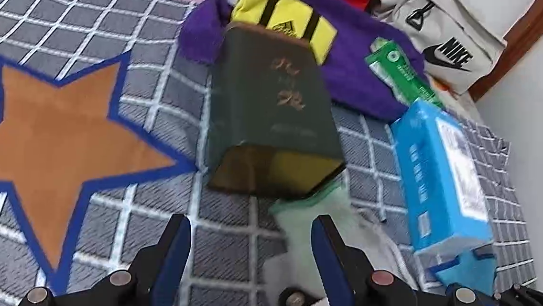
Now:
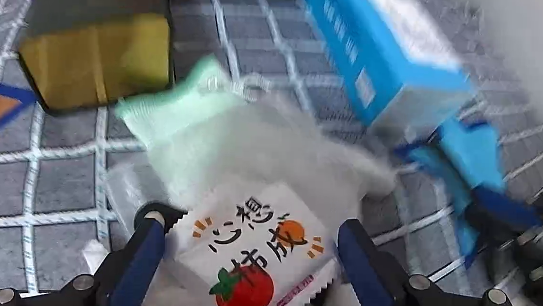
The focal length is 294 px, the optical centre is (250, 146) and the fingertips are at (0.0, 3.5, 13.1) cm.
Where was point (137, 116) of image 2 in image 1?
[287, 216]
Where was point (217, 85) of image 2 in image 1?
[341, 205]
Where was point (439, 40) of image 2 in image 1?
[481, 197]
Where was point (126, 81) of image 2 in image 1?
[281, 185]
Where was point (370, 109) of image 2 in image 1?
[423, 241]
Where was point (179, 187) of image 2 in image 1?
[317, 280]
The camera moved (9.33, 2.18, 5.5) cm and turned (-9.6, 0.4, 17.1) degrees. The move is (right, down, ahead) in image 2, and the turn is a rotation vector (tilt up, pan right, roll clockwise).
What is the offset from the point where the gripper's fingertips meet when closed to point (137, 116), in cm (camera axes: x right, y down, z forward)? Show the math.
In image 1: (287, 216)
Lens distortion: small
Corrected for the turn = (287, 216) rotated by (9.6, -0.4, -17.1) degrees = (295, 153)
Shift in x = 295 - 137 = 158 px
Pixels from centre = 295 - 250 = 45 px
Depth = (focal length × move right - pixels from centre × move ahead) / shift = (294 × 9.33 - 45 × 5.5) / 158 = (2743.02 - 247.5) / 158 = 2495.52 / 158 = 15.8 cm
Right of the camera ≈ -6.4 cm
Down from the camera ≈ -1.7 cm
From the fingertips = (right, down, depth) - fingertips = (-6.4, -1.7, 15.8) - (0.0, 3.5, 13.1) = (-6.4, -5.2, 2.7) cm
Between the fingers? no
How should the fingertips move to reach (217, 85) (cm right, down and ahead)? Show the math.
In image 1: (341, 205)
Lens distortion: small
Corrected for the turn = (341, 205) rotated by (9.6, -0.4, -17.1) degrees = (344, 127)
Shift in x = 344 - 217 = 127 px
Pixels from centre = 344 - 250 = 94 px
Depth = (focal length × move right - pixels from centre × move ahead) / shift = (294 × 9.33 - 94 × 5.5) / 127 = (2743.02 - 517) / 127 = 2226.02 / 127 = 17.5 cm
Right of the camera = (x - centre x) × depth / focal length = (217 - 250) × 17.5 / 294 = -2.0 cm
Down from the camera = (y - centre y) × depth / focal length = (85 - 146) × 17.5 / 294 = -3.6 cm
From the fingertips = (right, down, depth) - fingertips = (-2.0, -3.6, 17.5) - (0.0, 3.5, 13.1) = (-2.0, -7.1, 4.4) cm
Between the fingers? no
